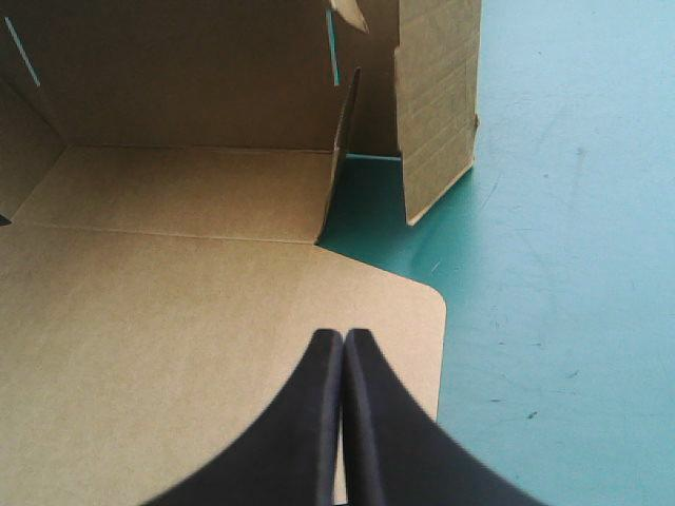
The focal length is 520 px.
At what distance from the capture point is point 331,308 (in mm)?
325

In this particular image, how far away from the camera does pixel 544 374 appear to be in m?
0.280

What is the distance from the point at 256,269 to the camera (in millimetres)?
354

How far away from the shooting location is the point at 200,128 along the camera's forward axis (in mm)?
422

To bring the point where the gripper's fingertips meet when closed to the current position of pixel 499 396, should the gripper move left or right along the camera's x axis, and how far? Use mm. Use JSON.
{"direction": "right", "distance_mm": 84}

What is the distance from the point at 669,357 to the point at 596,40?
320 mm

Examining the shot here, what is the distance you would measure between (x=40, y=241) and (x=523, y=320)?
350mm

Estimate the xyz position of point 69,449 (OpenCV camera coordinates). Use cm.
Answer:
(-14.7, 12.1, 28.9)

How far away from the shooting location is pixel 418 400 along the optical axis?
280mm

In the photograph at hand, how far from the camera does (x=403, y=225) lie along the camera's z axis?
1.202 feet

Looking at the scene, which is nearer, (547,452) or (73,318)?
(547,452)

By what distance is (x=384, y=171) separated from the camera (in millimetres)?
406

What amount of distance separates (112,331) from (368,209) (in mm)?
191

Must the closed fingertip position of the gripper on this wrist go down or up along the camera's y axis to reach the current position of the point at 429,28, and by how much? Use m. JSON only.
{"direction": "up", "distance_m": 0.142}

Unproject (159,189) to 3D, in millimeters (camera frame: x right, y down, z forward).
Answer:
(-142, -32, 420)

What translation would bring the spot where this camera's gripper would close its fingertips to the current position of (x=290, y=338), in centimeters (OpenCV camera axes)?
(-2.9, 3.5, 19.2)

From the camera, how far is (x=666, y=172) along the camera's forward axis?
1.186 ft

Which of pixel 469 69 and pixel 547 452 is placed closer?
pixel 547 452

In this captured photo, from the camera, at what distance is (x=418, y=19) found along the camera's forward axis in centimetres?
27.8

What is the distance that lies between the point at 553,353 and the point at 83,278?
0.310 m

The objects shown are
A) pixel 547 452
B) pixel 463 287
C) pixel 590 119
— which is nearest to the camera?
pixel 547 452

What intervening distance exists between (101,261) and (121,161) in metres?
0.108

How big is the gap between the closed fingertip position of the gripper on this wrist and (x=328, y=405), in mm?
37

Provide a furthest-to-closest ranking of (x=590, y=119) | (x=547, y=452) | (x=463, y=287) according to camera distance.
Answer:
(x=590, y=119)
(x=463, y=287)
(x=547, y=452)

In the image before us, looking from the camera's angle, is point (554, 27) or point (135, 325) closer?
point (135, 325)

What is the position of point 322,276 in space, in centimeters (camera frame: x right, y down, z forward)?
(-0.9, 3.2, 34.2)

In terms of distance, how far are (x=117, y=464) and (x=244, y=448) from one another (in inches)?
9.87
